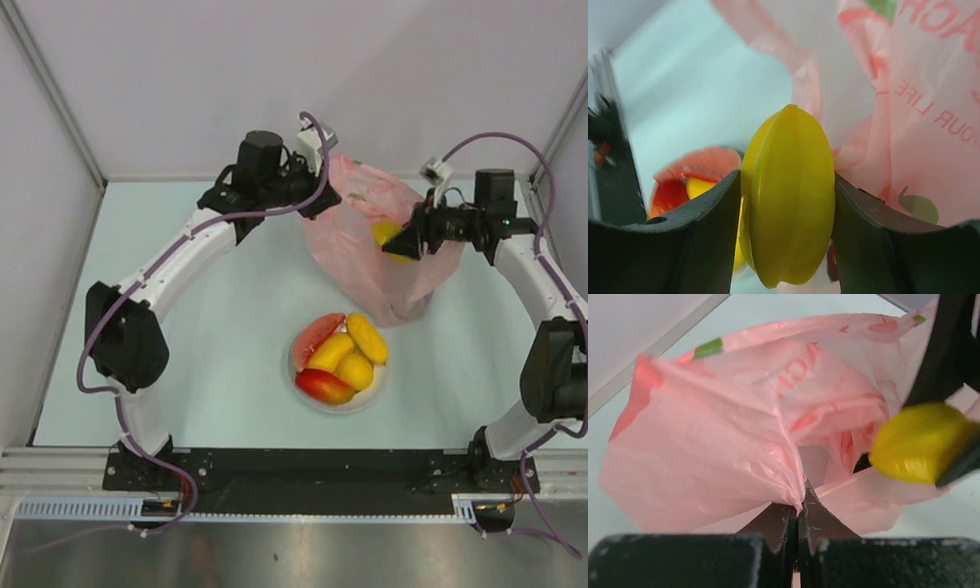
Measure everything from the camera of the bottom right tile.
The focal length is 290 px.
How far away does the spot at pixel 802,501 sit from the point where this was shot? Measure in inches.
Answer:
4.3 inches
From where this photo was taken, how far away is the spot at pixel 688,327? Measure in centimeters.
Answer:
50.5 centimeters
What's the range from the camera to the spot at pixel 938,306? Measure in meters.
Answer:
0.198 meters
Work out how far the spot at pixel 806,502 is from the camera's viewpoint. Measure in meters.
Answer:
0.108 meters
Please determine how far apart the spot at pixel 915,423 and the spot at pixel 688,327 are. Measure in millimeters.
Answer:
429 millimeters
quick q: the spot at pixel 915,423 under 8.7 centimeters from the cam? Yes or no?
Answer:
No
